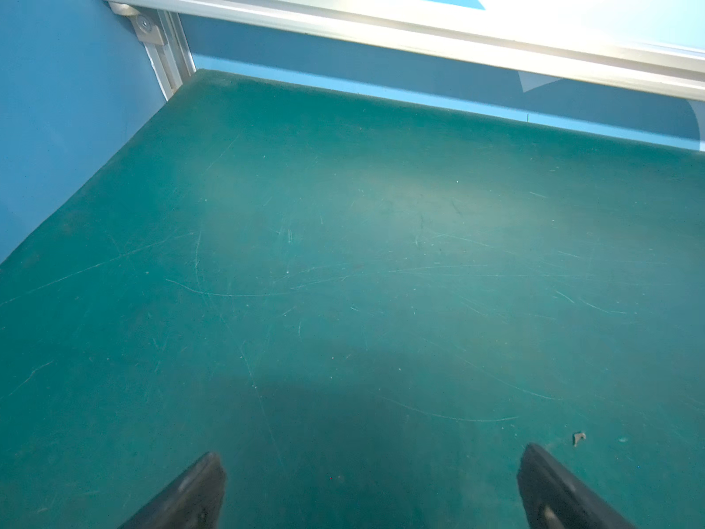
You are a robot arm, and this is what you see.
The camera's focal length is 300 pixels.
whats closer to the camera the point at (566, 84) or the point at (240, 310)
The point at (240, 310)
What depth would a depth sensor at the camera report for the point at (425, 227)?
0.246 m
What depth would a depth sensor at the camera report for the point at (195, 37)?
0.356 m
Where along the depth axis is the point at (18, 303), counting from the camera?
0.191 m
Checking: how far is the point at (593, 457) from my camera right now?
0.148 m
Determine whether the point at (548, 361) is located at a distance greater than 0.086 m from the camera.
Yes
